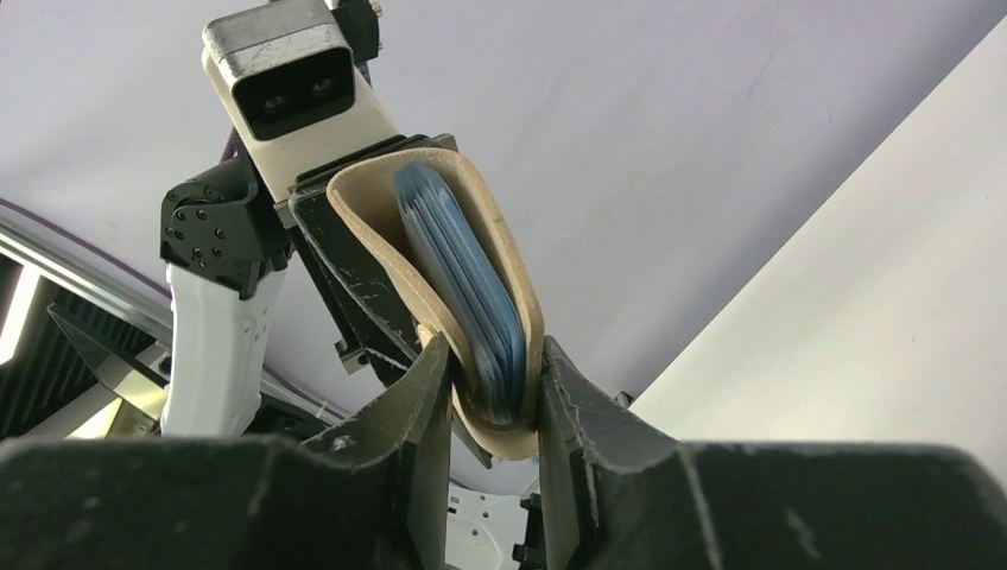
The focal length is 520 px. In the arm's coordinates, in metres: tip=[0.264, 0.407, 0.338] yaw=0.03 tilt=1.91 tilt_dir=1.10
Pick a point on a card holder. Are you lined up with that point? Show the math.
Card holder: at (442, 252)
Spot straight below the gripper: (495, 344)
Gap right in the picture ≈ 0.016 m (as if seen from straight overhead; perspective puts the point's pixel left of the landing spot)
Gap up in the picture ≈ -0.006 m (as if seen from straight overhead; perspective puts the point's pixel above the landing spot)
Picture right, in the arm's axes = (cos(yaw), sin(yaw)) = (cos(0.03), sin(0.03)) = (1.000, 0.030)
Picture up, in the arm's axes = (-sin(yaw), cos(yaw)) = (-0.030, 1.000)
Move = gap right × picture right + gap up × picture up = 0.016 × (1.000, 0.030) + (-0.006) × (-0.030, 1.000) = (0.016, -0.006) m
New position = tip + move = (0.264, 0.407) + (0.016, -0.006) = (0.280, 0.401) m
Distance to move = √(0.016² + (-0.006)²) = 0.017 m
Lined up (within 0.02 m)? 0.017 < 0.02, so yes
